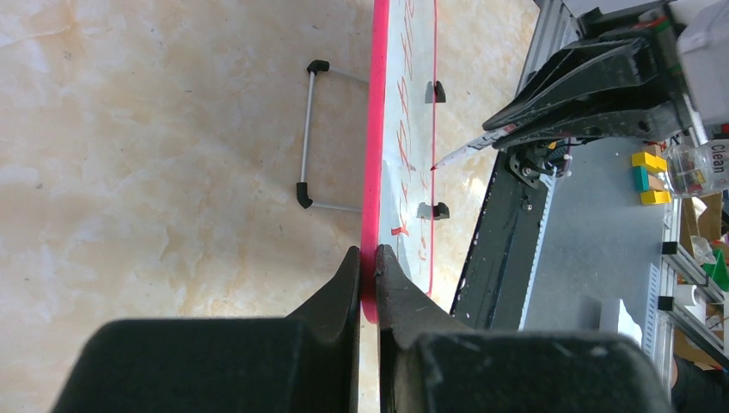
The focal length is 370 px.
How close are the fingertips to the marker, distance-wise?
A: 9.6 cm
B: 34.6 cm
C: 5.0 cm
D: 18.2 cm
D
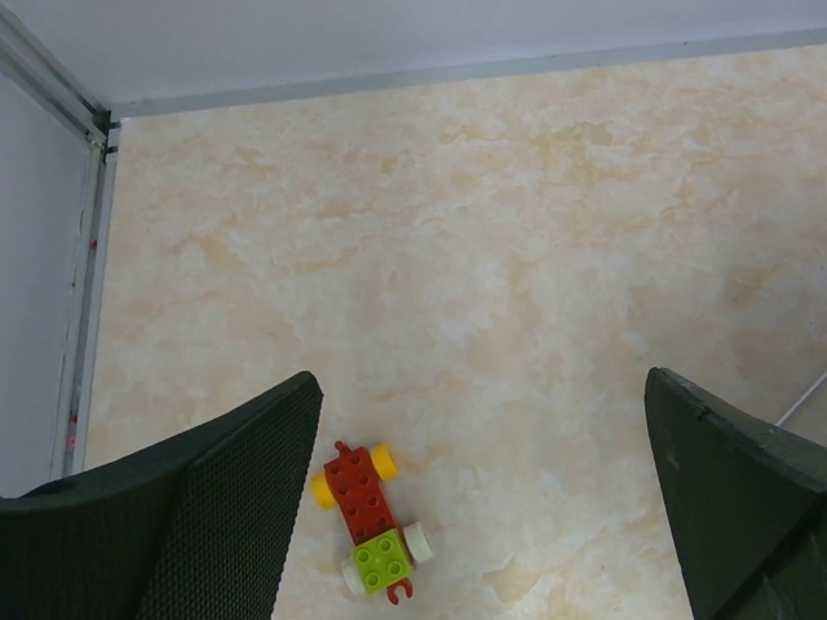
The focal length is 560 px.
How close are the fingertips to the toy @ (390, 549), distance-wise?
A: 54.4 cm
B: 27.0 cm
B
